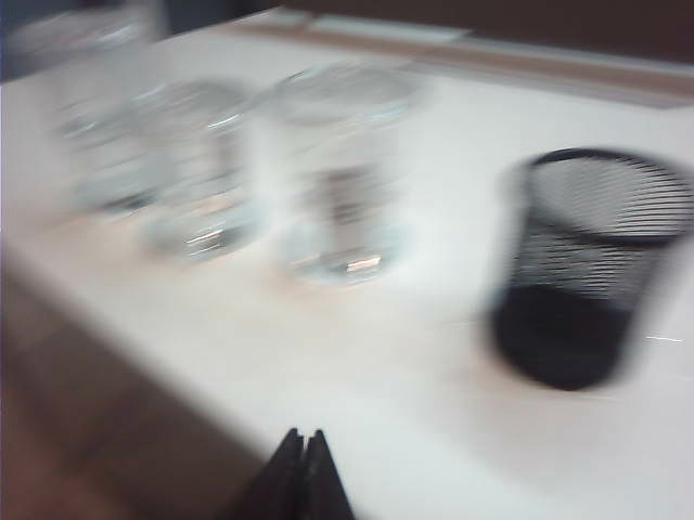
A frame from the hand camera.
How far does the camera sit from the small coffee cup seen at (201, 174), in m? No need to be exact.
0.33 metres
How far is the point at (37, 68) from the small coffee cup seen at (201, 174), in m? No need to be exact.
0.15 metres
How far do you reckon the point at (36, 50) is from the point at (532, 195), in m? No need to be exact.
0.34 metres
How far does the point at (36, 50) lie from the point of view of this shot, in m? No need to be exact.
0.34 metres
I need to know if the point at (580, 401) is closer than 0.4 metres to the camera. Answer yes or no.
yes
How far does the camera sit from the point at (532, 195), in m? No need to be exact.
0.24 metres
Could you estimate how far the point at (580, 377) is from the camera, in m? No need to be exact.
0.26 metres
